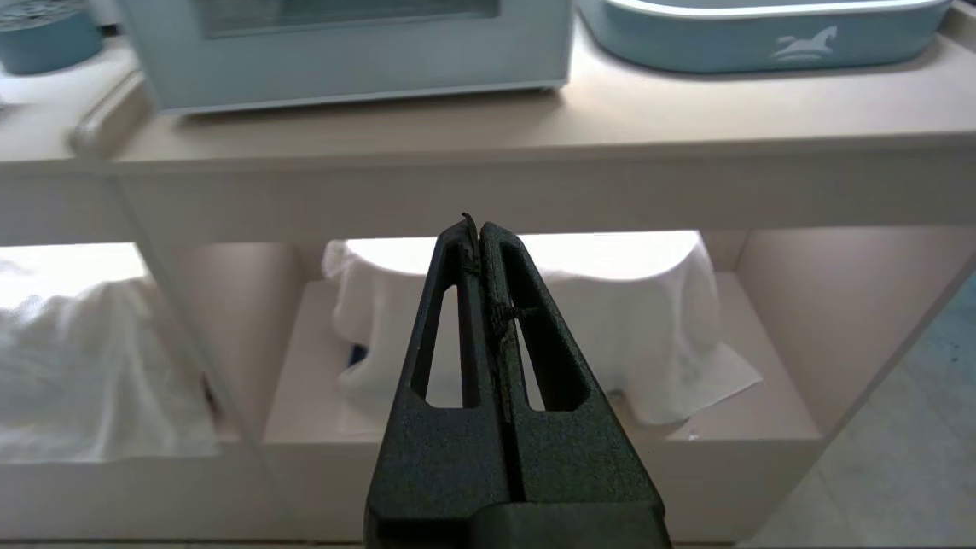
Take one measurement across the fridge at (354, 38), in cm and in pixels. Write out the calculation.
Actual span ≈ 37.5 cm
Edges: (129, 38), (572, 38)
Span in pixels = 572 − 129 = 443 px
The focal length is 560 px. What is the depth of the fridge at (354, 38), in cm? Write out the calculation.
Depth = focal length × actual span / span in pixels = 560 × 37.5 / 443 = 47.4 cm
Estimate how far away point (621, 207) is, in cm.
51.1
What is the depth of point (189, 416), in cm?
83.6
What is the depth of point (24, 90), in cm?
61.1
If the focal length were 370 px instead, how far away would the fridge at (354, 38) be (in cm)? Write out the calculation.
Depth = focal length × actual span / span in pixels = 370 × 37.5 / 443 = 31.3 cm
